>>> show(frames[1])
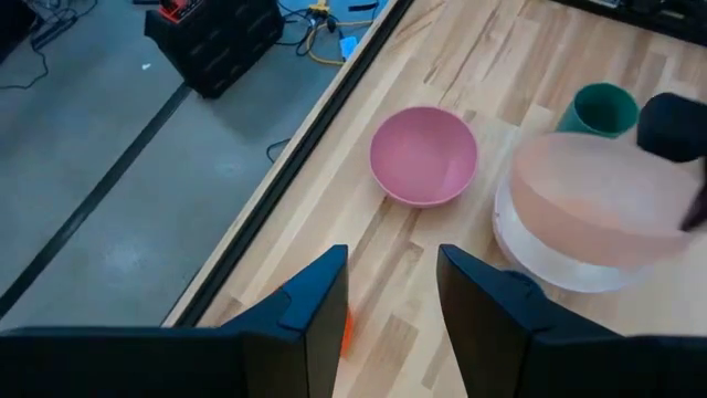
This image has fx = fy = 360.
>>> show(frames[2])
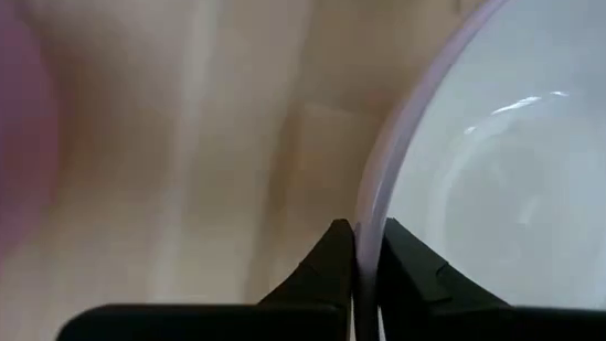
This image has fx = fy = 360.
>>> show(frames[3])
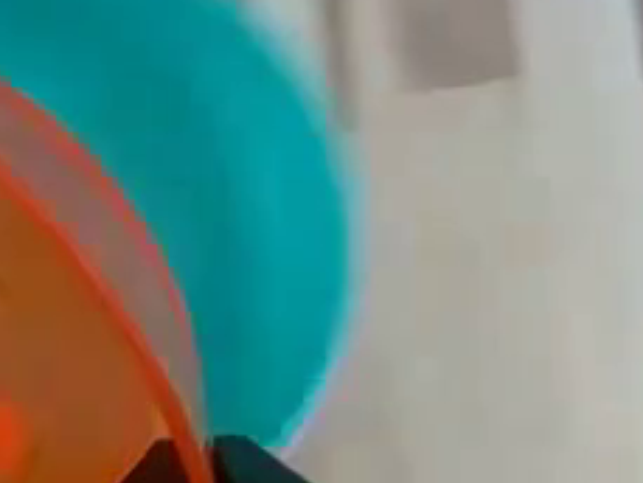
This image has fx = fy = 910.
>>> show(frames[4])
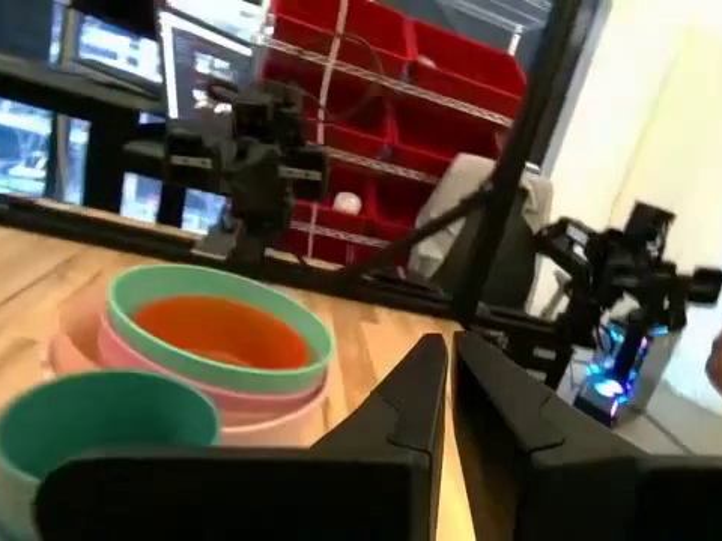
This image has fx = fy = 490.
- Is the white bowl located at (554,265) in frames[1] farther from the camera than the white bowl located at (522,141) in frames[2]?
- yes
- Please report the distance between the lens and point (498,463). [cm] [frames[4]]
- 6.7 centimeters
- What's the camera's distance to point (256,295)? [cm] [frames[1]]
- 51.2 centimeters
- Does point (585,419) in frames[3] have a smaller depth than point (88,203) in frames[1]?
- yes
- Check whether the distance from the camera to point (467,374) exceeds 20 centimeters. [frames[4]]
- no
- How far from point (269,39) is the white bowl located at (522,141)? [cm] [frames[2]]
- 11.8 centimeters
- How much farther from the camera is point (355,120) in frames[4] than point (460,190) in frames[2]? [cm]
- 207.0 centimeters
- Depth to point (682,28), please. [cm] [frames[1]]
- 59.5 centimeters
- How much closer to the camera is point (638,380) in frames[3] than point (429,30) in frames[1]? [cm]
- 29.7 centimeters
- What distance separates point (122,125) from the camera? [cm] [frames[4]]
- 100.5 centimeters
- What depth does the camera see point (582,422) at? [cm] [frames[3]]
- 34.9 centimeters
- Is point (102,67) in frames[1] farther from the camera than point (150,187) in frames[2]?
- yes
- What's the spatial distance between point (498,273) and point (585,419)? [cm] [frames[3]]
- 6.0 centimeters
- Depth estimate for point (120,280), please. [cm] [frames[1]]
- 139.5 centimeters
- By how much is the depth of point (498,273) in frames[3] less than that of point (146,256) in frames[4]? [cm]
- 39.7 centimeters
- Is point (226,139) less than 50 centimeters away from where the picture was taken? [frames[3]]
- yes
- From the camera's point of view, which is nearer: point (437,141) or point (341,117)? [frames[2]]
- point (437,141)
